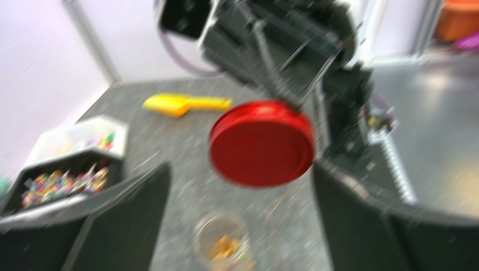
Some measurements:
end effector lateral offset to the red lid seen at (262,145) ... right: 1.2 cm
